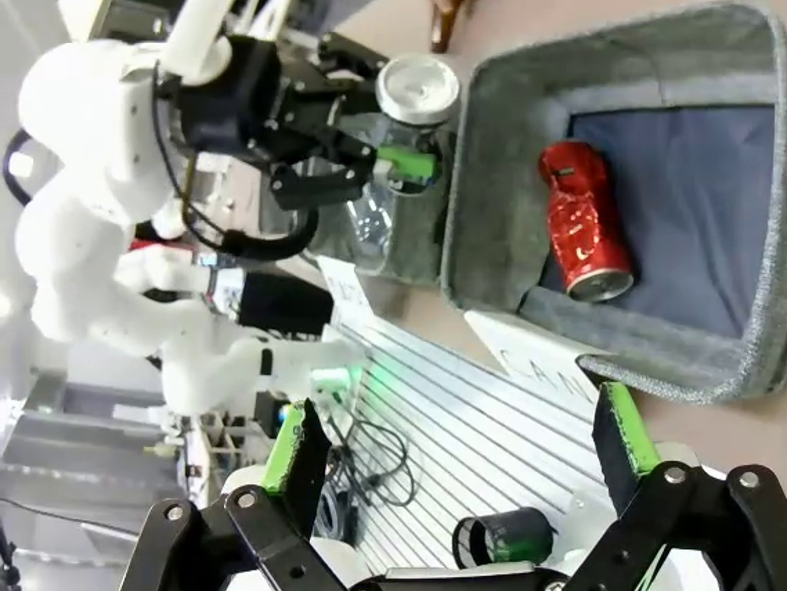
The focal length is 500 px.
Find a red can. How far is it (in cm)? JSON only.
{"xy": [591, 253], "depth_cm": 36.1}
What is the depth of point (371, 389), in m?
0.998
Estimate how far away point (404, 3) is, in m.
0.806
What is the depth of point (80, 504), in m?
3.099
